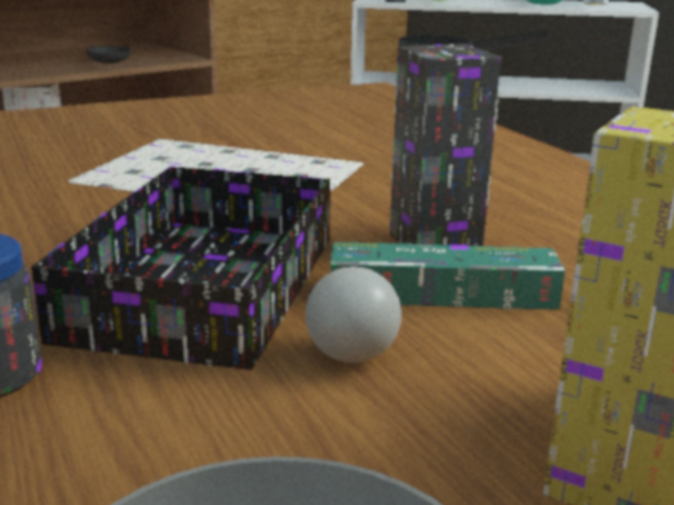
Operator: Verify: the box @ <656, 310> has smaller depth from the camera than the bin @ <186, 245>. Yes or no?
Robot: Yes
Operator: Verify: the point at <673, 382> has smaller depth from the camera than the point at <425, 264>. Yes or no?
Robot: Yes
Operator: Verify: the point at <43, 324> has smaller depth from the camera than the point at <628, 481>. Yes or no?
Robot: No
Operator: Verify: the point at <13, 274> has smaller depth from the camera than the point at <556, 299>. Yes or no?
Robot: Yes
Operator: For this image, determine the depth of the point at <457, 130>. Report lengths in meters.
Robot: 0.764m
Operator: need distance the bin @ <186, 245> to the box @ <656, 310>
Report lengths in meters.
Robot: 0.503m
